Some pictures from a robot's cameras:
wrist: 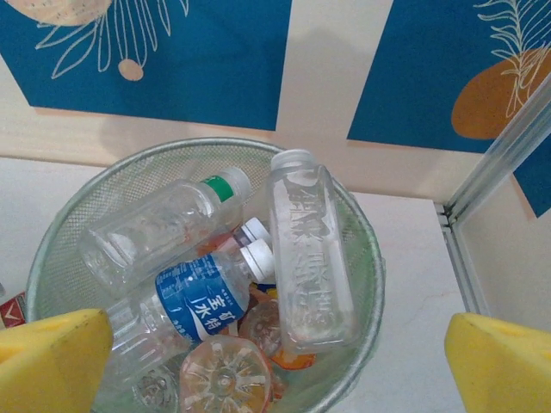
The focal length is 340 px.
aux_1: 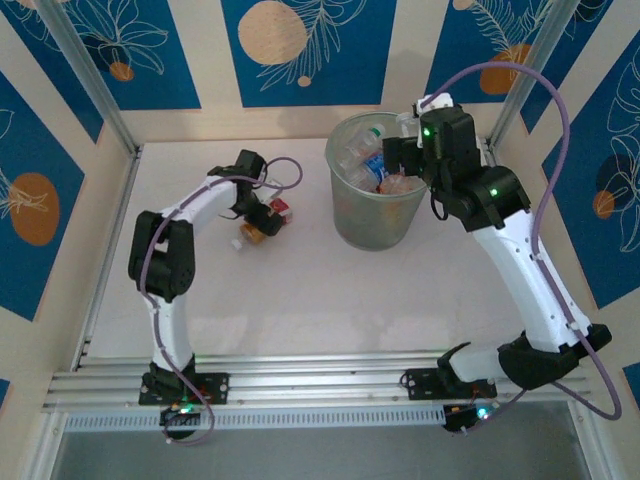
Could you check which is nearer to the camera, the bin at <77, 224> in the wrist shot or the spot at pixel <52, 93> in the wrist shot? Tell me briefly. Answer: It looks like the bin at <77, 224> in the wrist shot is nearer.
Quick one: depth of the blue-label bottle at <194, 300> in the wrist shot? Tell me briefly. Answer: I'd estimate 24.2 cm.
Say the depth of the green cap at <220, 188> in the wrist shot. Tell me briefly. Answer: Somewhere near 31.9 cm.
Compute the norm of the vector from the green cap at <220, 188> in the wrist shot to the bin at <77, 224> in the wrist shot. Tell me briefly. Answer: 12.4 cm
